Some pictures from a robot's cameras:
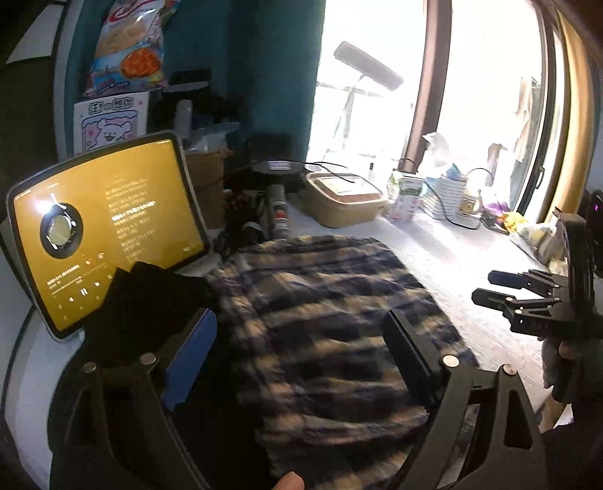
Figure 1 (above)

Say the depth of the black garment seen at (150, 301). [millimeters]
185
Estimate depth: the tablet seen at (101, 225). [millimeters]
180
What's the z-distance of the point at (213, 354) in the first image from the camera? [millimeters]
146
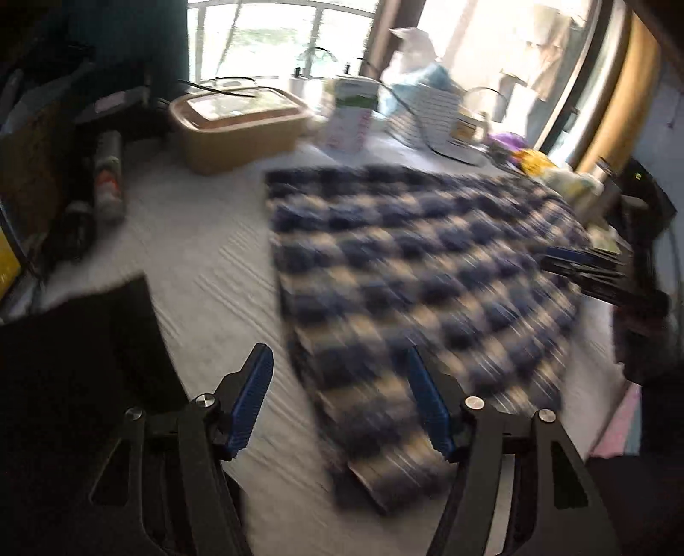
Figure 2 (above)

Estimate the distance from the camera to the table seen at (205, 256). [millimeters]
180
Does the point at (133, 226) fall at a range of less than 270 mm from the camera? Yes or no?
yes
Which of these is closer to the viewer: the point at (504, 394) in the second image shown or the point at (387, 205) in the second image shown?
point at (504, 394) in the second image shown
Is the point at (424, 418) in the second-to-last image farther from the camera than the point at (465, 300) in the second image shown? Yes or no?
no
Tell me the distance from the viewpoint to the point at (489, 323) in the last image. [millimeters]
185
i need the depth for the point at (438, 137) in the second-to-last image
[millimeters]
499
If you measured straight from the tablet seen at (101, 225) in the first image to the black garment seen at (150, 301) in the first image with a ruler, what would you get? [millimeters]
102
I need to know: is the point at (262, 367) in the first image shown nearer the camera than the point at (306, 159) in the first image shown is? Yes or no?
yes
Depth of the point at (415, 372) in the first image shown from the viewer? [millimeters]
68
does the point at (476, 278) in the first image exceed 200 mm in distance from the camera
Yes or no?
yes
